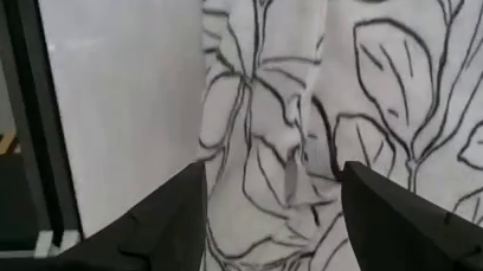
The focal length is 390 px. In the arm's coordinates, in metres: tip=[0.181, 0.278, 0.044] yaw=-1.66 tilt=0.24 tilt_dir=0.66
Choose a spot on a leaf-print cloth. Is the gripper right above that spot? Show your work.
Leaf-print cloth: pixel (409, 14)
Where the gripper would land: (278, 153)
Gap right in the picture ≈ 0.042 m
Gap up in the picture ≈ 0.048 m
Picture right, in the arm's axes = (cos(yaw), sin(yaw)) = (cos(-1.66), sin(-1.66)) = (-0.089, -0.996)
Picture up, in the arm's axes = (-sin(yaw), cos(yaw)) = (0.996, -0.089)
Move = gap right × picture right + gap up × picture up = 0.042 × (-0.089, -0.996) + 0.048 × (0.996, -0.089) = (0.044, -0.046) m
New position = tip + move = (0.181, 0.278) + (0.044, -0.046) = (0.225, 0.232) m
Distance to move = √(0.044² + (-0.046)²) = 0.064 m
Lined up (within 0.02 m)? 0.064 ≥ 0.02, so no
